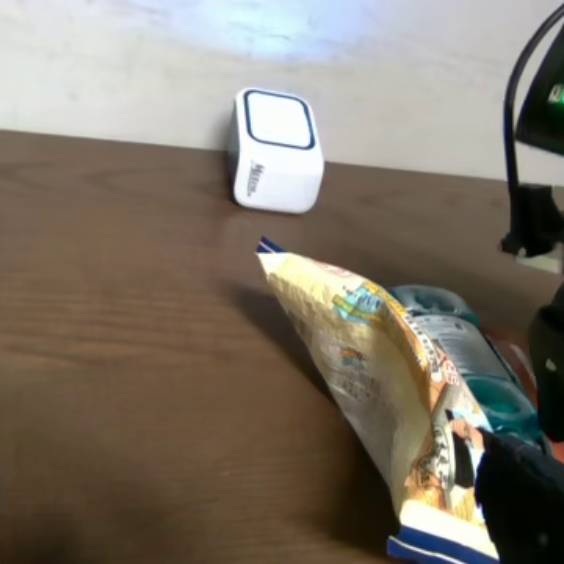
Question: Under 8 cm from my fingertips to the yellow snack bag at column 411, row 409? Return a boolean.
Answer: false

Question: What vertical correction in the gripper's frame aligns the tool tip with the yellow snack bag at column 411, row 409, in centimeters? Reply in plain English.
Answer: For the arm to point straight at the yellow snack bag at column 411, row 409, its up/down shift in gripper coordinates is 8.2 cm down.

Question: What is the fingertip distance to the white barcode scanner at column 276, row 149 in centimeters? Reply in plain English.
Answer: Straight-line range from the fingertips to the white barcode scanner at column 276, row 149: 43.6 cm.

